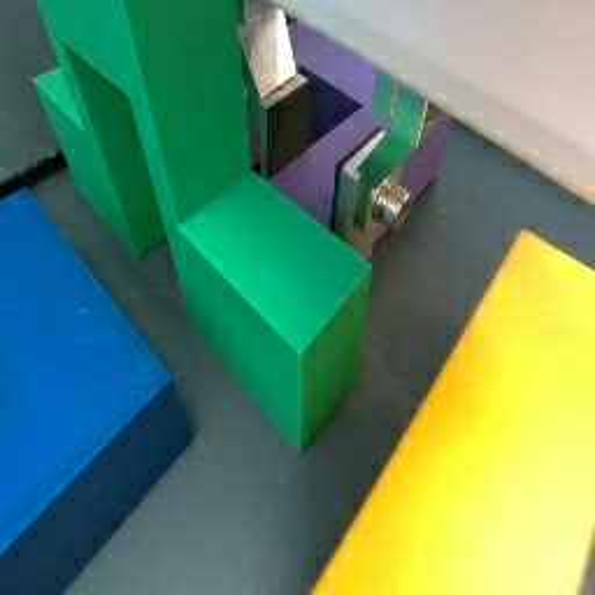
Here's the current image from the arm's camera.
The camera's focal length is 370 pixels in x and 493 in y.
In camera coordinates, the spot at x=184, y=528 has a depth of 0.109 metres.
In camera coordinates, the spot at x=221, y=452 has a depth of 0.121 metres.
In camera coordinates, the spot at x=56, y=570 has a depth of 0.096 metres.
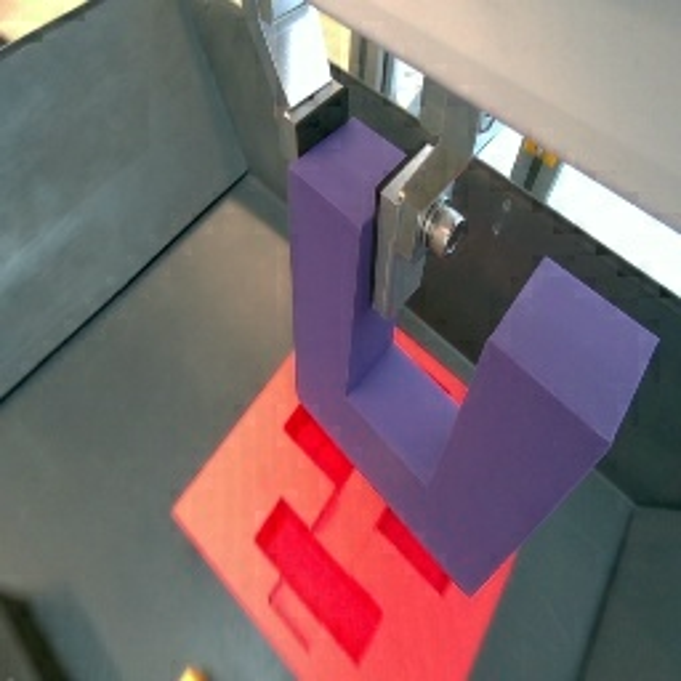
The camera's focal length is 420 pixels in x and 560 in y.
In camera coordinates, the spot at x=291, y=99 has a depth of 0.130 metres.
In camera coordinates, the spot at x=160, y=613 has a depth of 0.351 metres.
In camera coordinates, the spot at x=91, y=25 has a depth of 0.465 metres.
